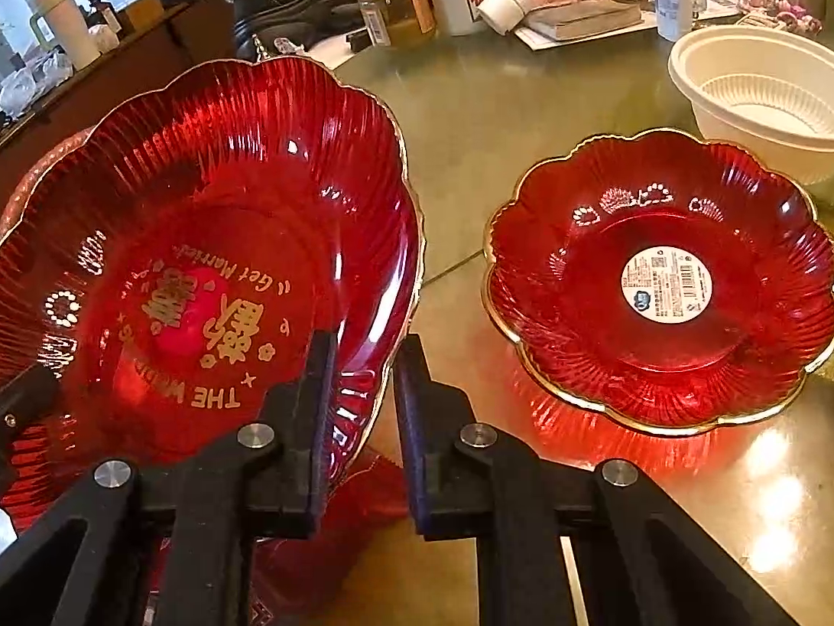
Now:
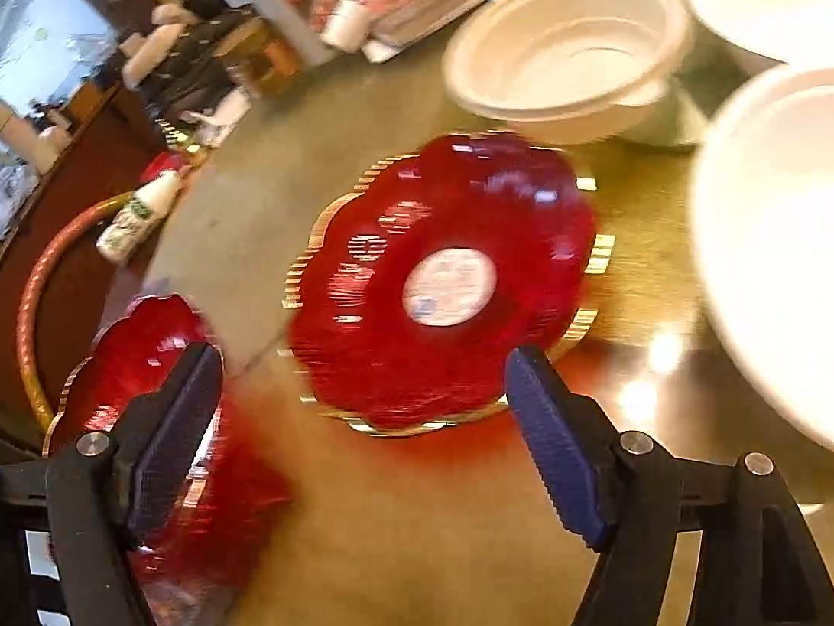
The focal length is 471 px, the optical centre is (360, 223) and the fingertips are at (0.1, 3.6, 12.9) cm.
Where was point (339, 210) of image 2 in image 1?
[546, 171]
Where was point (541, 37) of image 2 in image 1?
[724, 78]
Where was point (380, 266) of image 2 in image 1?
[592, 241]
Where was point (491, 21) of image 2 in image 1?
[696, 44]
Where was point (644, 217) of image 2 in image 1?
out of view
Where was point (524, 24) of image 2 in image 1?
[718, 59]
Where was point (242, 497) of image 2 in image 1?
[362, 498]
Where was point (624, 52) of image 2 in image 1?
[793, 115]
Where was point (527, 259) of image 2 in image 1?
[760, 282]
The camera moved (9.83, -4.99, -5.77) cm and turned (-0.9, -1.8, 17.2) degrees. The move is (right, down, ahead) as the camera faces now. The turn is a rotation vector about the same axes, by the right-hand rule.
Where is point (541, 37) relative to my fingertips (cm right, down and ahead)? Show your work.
Match in image 1: (724, 78)
Lens distortion: too large to triangulate
Depth ≈ 28.4 cm
Right of the camera ≈ 12.2 cm
Down from the camera ≈ -12.5 cm
Offset = (right, down, depth) - fingertips = (12.2, -12.5, 28.4) - (0.1, 3.6, 12.9) = (12.1, -16.1, 15.5) cm
Between the fingers? no
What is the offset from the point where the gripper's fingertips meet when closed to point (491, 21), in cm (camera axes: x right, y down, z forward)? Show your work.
Match in image 1: (696, 44)
Lens distortion: too large to triangulate
Depth ≈ 28.4 cm
Right of the camera ≈ 8.7 cm
Down from the camera ≈ -13.4 cm
Offset = (right, down, depth) - fingertips = (8.7, -13.4, 28.4) - (0.1, 3.6, 12.9) = (8.6, -17.0, 15.5) cm
Between the fingers? no
